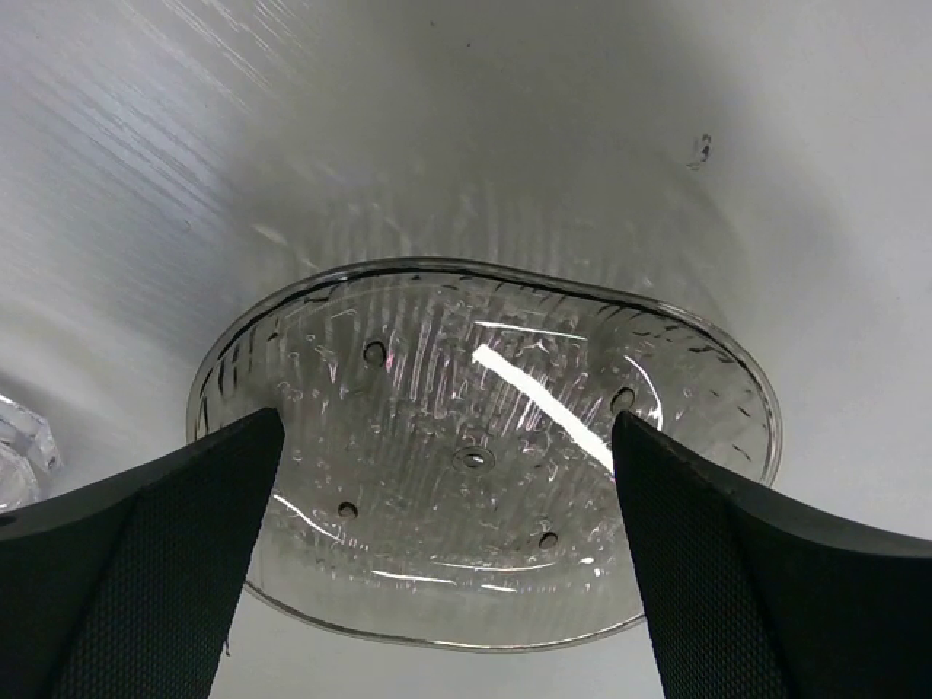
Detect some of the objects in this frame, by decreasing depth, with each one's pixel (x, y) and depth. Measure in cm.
1. clear glass object: [444, 478], 16.1 cm
2. clear glass object: [29, 456], 15.1 cm

